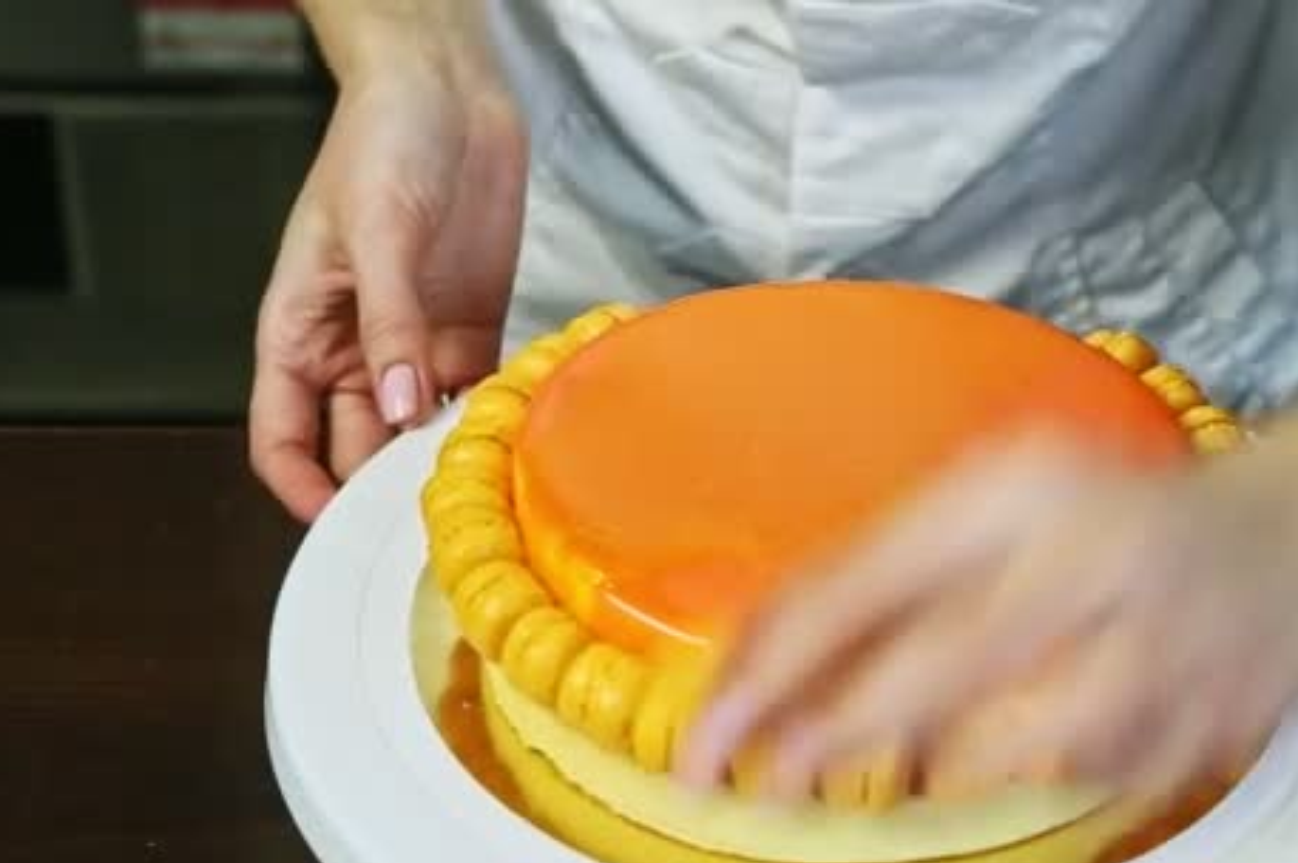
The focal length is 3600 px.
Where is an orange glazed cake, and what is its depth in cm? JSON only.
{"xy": [705, 526], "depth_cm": 88.0}
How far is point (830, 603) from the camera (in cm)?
76.0
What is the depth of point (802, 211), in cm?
117.2
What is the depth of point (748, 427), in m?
0.91
